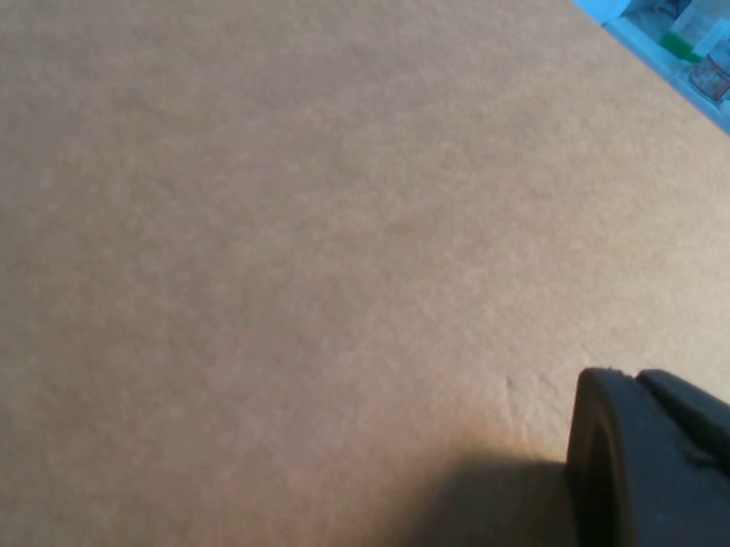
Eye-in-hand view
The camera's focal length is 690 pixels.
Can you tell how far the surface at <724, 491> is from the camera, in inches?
3.1

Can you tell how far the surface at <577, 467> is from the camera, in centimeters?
11.1

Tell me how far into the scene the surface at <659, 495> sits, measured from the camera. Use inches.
3.0

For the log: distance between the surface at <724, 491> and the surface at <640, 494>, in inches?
0.4

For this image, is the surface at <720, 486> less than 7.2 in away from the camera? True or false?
True.

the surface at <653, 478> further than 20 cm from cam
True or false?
False.

